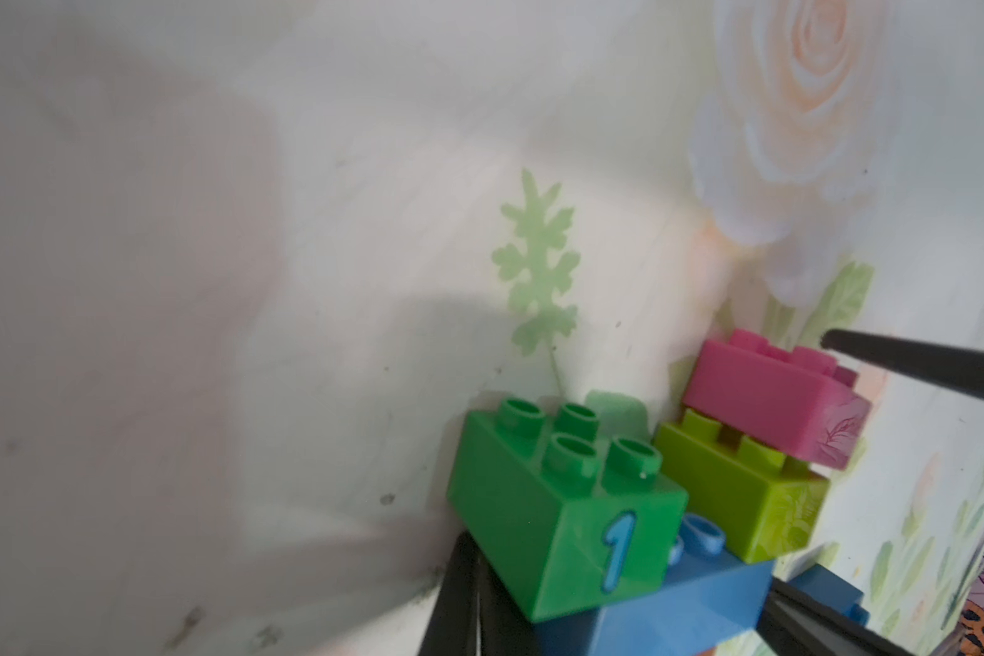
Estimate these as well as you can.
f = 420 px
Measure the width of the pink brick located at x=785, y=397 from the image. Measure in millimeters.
26 mm
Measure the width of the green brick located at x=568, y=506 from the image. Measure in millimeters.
37 mm
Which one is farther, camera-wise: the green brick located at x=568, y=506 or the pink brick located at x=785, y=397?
the pink brick
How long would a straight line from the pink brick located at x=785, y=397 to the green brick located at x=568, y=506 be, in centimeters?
7.4 cm
